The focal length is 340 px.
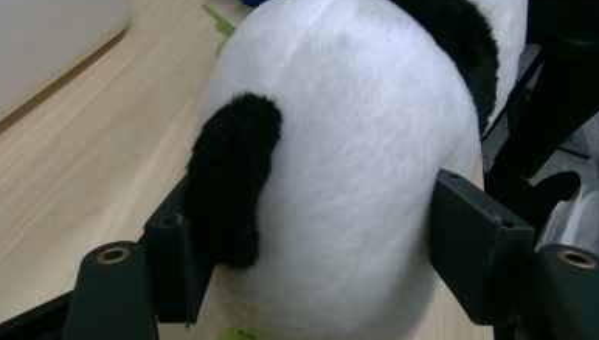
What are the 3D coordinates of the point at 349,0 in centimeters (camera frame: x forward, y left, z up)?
(8.5, -1.3, 4.3)

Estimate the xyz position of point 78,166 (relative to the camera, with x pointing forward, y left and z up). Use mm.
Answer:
(204, 137, 2)

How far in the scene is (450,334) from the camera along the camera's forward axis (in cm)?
18.6

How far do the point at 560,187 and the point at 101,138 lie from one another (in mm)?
443

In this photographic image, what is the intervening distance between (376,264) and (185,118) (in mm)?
195

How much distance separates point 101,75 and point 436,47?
0.247 metres

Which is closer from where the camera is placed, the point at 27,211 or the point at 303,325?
the point at 303,325

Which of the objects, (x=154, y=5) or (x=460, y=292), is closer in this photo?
(x=460, y=292)

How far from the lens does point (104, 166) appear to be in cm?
20.7

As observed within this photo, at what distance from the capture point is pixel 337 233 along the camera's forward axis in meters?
0.079

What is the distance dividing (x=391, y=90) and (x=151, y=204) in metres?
0.167

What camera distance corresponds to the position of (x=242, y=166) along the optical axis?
0.246 feet

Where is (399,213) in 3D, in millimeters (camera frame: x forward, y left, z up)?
(84, -25, -11)

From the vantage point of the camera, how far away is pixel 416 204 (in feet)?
0.286

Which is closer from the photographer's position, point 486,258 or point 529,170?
point 486,258

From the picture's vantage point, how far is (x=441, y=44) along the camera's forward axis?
0.322 ft

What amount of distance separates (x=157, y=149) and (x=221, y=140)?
16.5 cm

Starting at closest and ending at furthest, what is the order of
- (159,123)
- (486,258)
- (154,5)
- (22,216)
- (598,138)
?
1. (486,258)
2. (22,216)
3. (159,123)
4. (154,5)
5. (598,138)

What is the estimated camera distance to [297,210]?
0.260 ft

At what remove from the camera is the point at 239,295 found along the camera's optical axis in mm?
89

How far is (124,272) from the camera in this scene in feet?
0.204

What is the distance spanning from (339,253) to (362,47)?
0.162 ft

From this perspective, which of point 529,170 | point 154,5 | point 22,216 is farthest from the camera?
point 529,170
